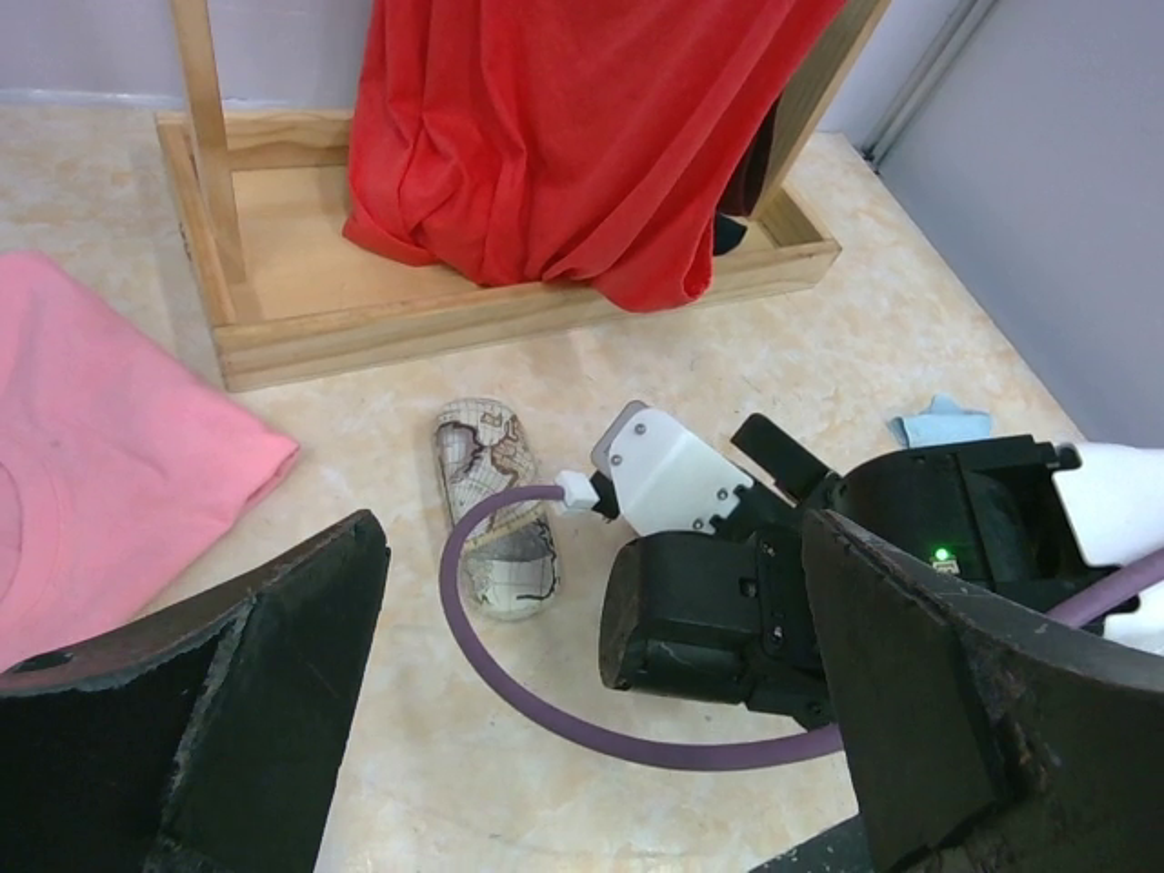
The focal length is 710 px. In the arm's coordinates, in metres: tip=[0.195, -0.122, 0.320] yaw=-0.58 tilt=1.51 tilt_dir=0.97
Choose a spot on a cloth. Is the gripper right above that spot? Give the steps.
Cloth: pixel (131, 464)
Going straight down, the gripper lands at: (442, 792)
Offset right in the image ~ -0.206 m
Offset up in the image ~ 0.158 m
Image right, in the arm's axes = (cos(yaw), sin(yaw)) = (cos(-0.58), sin(-0.58)) = (0.836, -0.548)
Image up, in the arm's axes = (-sin(yaw), cos(yaw)) = (0.548, 0.836)
Move = offset right * image right + offset up * image up = -0.206 * (0.836, -0.548) + 0.158 * (0.548, 0.836) = (-0.086, 0.245) m
Target = tip + move = (0.195, -0.122) + (-0.086, 0.245) = (0.109, 0.123) m
Distance to move = sqrt((-0.086)**2 + 0.245**2) = 0.260 m
Lined up (within 0.02 m)? 0.260 >= 0.02, so no
